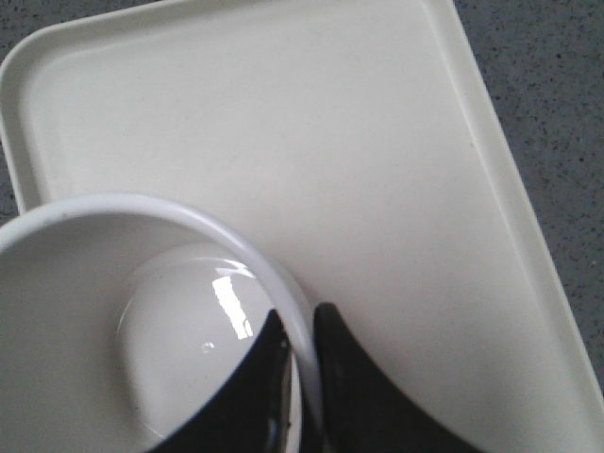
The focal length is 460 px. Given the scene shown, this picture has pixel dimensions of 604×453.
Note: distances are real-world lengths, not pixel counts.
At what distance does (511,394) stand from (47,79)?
0.832ft

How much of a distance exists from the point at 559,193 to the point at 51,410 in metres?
0.232

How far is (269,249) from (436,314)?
0.083 metres

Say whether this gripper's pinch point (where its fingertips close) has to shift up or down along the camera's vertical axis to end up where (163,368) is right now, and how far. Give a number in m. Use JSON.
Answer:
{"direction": "down", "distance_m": 0.028}

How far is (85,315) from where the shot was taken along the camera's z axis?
158 mm

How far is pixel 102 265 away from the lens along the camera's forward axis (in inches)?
5.75

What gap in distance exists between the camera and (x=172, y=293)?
185 millimetres

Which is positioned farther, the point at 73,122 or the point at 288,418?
the point at 73,122

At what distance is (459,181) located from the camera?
0.225 meters

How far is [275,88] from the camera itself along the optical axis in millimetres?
224

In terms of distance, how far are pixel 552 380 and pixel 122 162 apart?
220mm

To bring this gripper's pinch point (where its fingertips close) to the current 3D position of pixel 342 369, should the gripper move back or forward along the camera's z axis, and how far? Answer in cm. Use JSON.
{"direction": "back", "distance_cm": 3.3}

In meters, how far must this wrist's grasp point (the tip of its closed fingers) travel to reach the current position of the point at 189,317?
0.086

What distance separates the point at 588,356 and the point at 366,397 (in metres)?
0.195

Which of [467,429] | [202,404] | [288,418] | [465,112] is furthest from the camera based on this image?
[465,112]

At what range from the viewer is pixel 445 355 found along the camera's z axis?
0.213m

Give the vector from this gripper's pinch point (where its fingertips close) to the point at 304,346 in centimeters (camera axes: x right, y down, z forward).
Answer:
(-0.2, -0.5, -1.9)

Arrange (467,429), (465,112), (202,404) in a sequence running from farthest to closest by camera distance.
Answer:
(465,112) > (467,429) > (202,404)

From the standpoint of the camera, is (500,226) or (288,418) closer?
(288,418)

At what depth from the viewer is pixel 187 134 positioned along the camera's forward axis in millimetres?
217

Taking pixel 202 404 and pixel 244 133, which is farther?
pixel 244 133

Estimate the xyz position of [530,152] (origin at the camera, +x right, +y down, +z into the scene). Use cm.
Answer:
(11.5, -3.1, 23.3)

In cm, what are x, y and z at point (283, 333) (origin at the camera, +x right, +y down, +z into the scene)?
(-0.3, 2.5, 9.8)

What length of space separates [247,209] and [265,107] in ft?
0.166

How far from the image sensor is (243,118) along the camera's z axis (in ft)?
0.724

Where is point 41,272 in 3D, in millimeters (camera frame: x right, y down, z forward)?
(-69, 15, 126)

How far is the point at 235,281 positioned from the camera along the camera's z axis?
0.619 ft
